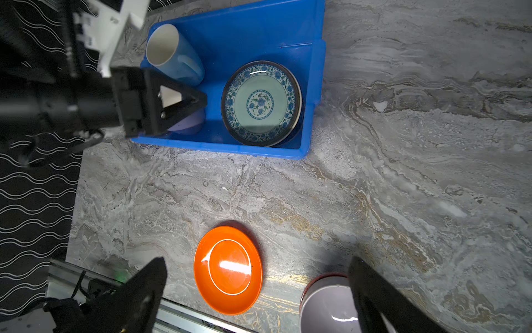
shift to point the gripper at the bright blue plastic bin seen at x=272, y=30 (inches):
right by 1.4, then up by 5.4
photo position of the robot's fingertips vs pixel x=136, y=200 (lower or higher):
lower
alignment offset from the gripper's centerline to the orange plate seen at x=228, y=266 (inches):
left by 2.1, then down by 10.3
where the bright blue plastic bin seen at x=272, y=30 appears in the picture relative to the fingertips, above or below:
above
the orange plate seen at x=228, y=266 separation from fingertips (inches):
12.8
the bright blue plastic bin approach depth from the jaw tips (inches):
14.4
